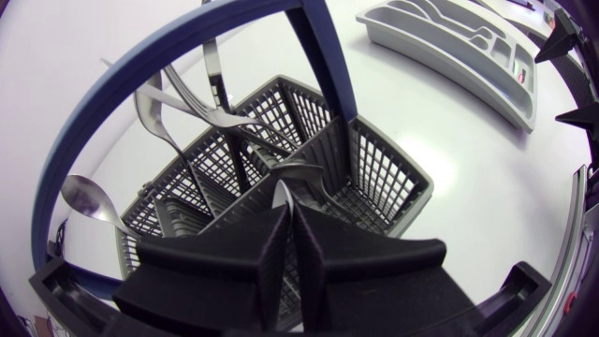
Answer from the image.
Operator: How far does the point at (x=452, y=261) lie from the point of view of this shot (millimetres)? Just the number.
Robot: 148
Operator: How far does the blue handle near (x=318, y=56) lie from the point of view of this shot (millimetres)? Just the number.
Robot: 90
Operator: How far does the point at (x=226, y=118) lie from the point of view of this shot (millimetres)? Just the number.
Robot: 136
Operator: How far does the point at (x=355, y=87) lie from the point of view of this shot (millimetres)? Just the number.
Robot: 303
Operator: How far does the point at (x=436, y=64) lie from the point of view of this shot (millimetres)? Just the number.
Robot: 257
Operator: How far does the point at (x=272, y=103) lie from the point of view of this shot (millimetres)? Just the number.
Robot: 189
